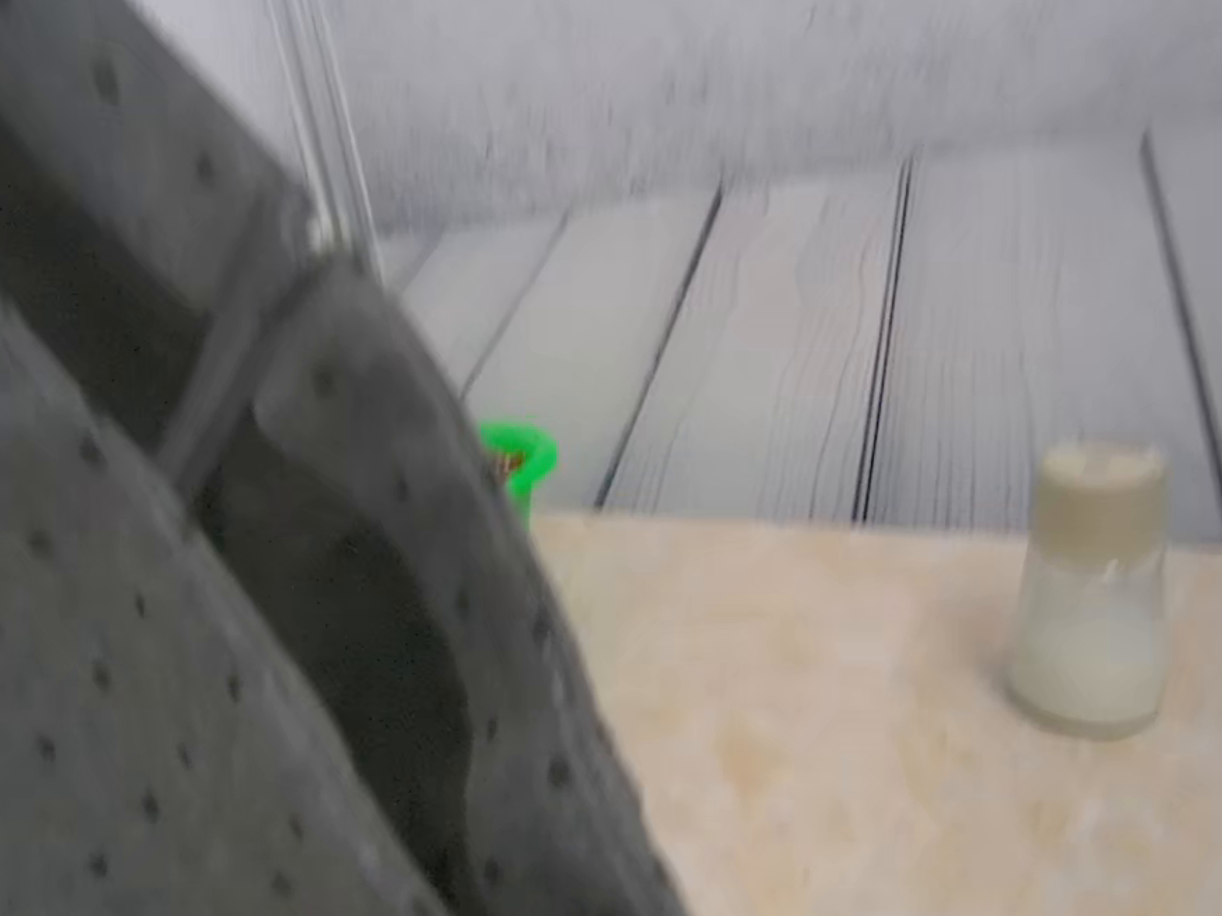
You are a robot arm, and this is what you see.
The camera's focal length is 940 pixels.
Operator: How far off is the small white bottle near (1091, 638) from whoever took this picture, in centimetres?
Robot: 40.5 cm
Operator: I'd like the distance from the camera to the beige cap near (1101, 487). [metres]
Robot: 0.389 m
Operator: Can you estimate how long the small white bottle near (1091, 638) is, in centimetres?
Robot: 11.9 cm
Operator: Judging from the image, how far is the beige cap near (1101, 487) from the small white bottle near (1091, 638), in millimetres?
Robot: 62 mm
